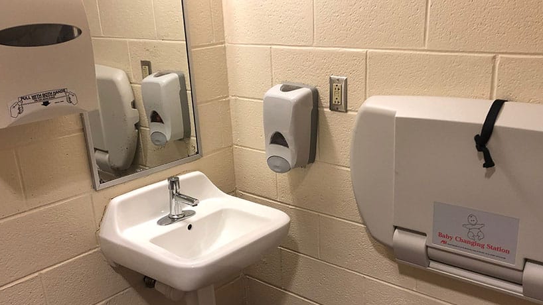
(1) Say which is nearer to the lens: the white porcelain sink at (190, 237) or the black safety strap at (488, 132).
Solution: The black safety strap.
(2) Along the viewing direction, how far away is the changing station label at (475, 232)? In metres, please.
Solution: 1.954 metres.
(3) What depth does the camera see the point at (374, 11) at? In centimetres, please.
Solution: 203.9 centimetres.
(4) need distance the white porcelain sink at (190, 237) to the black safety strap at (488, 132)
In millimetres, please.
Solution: 928 millimetres.
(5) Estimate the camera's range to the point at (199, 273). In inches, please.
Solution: 78.3 inches.
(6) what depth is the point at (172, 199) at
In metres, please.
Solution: 2.280 metres.
